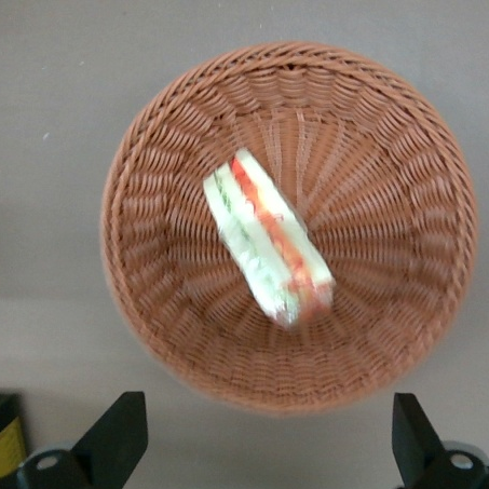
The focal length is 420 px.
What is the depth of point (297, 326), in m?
0.39
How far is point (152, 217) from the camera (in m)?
0.35
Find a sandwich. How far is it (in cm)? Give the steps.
Location: (269, 240)
Edge pixels: (232, 257), (299, 219)
Span in pixels = sqrt((299 - 232)^2 + (257 - 219)^2) = 77 px
True span ≈ 5.2 cm
Depth = focal length * true span / span in pixels = 420 * 5.2 / 77 = 28.4 cm
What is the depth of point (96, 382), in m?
0.41
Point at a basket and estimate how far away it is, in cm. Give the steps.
Location: (409, 184)
Edge pixels: (186, 72), (392, 381)
Span in pixels = sqrt((392 - 186)^2 + (381 - 72)^2) = 371 px
True span ≈ 28.7 cm
Depth = focal length * true span / span in pixels = 420 * 28.7 / 371 = 32.5 cm
